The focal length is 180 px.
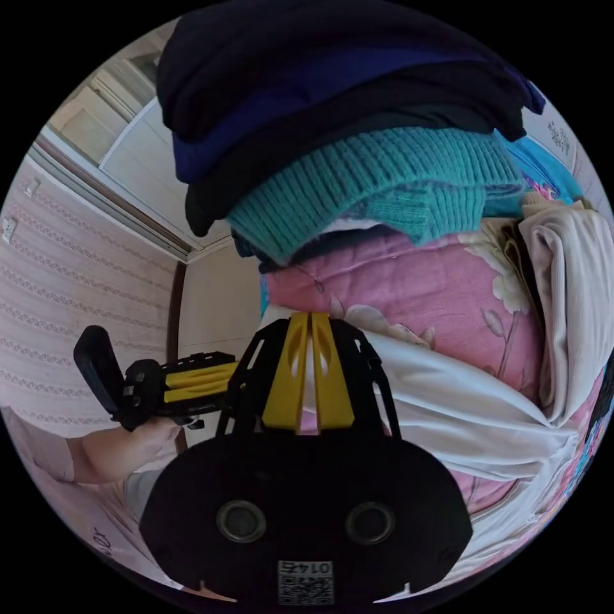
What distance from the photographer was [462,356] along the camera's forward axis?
148 millimetres
